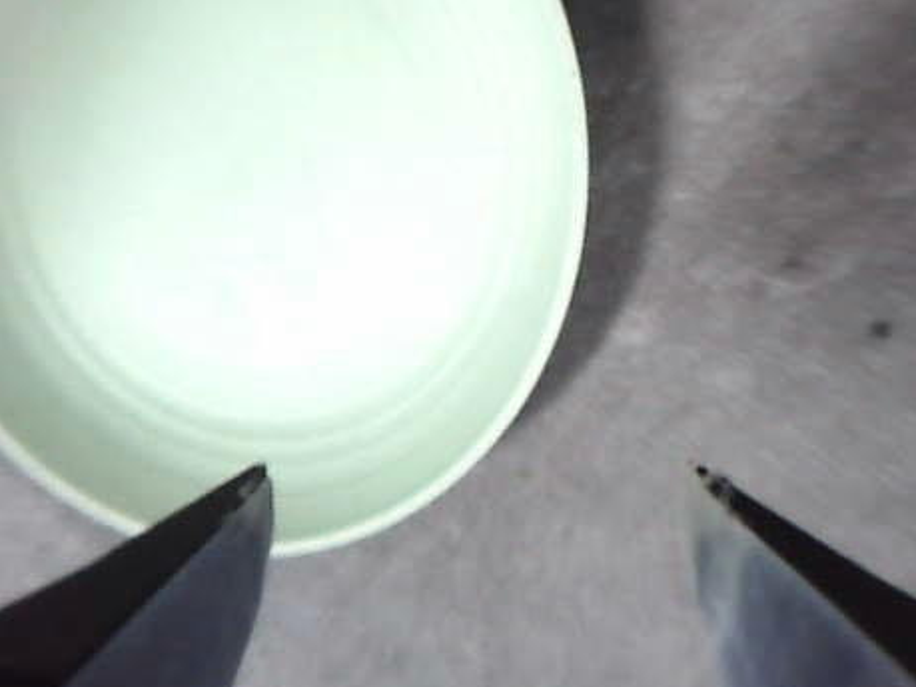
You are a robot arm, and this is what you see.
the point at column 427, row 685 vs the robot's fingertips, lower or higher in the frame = lower
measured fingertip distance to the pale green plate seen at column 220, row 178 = 16 cm
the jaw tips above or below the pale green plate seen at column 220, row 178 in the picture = below
